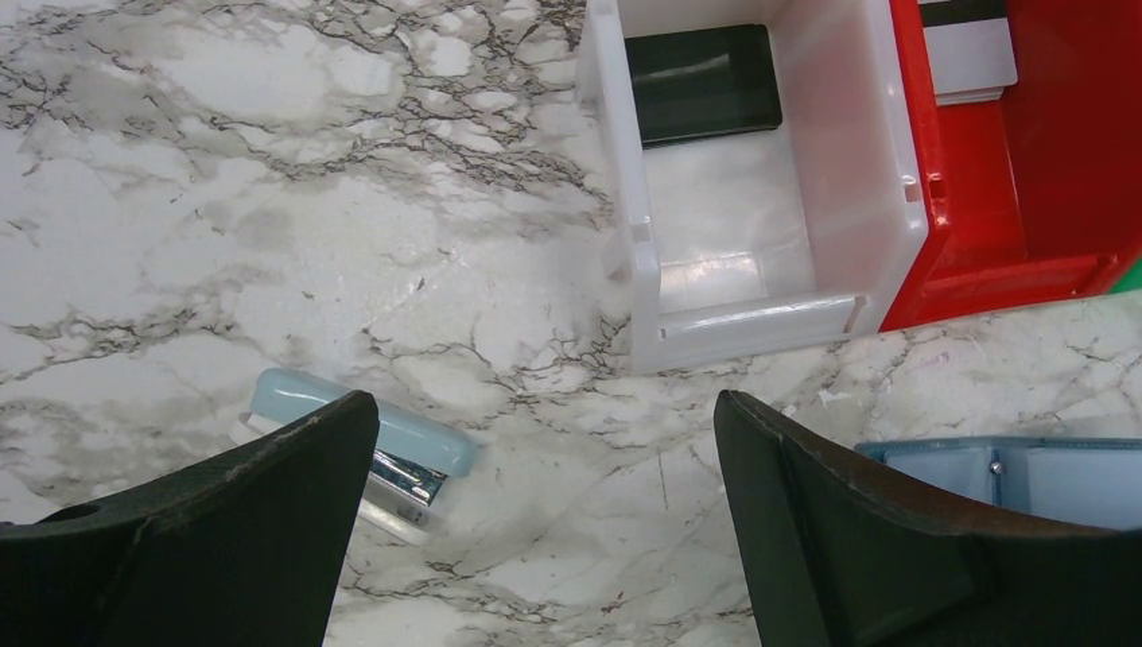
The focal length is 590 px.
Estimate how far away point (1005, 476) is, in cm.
30.5
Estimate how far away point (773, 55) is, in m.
0.30
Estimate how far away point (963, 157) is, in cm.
31.3
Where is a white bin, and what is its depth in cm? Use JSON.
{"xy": [762, 248], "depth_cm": 30.4}
